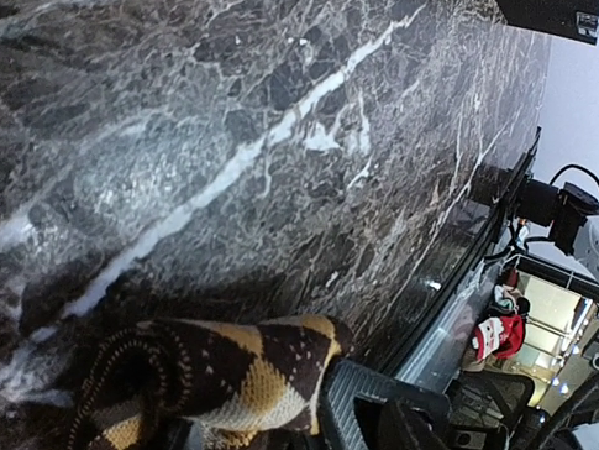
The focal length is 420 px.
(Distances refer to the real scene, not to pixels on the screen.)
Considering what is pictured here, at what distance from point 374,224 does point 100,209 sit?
0.137 metres

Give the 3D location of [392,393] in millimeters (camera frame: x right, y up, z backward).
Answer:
(35, -63, -147)

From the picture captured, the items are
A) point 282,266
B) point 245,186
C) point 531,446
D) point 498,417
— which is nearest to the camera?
point 245,186

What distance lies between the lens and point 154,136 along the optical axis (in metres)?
0.085

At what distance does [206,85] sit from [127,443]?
0.273 ft

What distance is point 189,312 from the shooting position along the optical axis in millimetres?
115

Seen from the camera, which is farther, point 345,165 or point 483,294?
point 483,294

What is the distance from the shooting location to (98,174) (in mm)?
78

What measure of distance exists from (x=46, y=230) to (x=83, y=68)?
0.104ft

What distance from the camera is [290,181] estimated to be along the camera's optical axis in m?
0.130

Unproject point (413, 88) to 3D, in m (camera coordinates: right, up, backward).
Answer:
(0.051, 0.060, -0.178)

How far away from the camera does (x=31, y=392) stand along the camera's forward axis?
3.13 inches

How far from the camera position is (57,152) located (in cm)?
6.9

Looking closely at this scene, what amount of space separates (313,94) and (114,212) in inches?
2.73

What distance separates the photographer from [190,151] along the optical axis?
9.5 cm

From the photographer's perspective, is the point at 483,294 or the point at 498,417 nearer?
the point at 483,294

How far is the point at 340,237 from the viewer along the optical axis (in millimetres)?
171

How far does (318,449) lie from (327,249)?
7.6 cm

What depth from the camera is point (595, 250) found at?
448 millimetres

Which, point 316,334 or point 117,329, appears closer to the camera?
point 117,329

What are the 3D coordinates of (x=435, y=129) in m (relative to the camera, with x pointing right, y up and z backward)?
(0.074, 0.051, -0.218)

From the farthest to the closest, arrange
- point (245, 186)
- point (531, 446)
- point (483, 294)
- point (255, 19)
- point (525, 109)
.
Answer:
point (483, 294) → point (525, 109) → point (531, 446) → point (245, 186) → point (255, 19)

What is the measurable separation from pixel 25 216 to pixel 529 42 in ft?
1.569
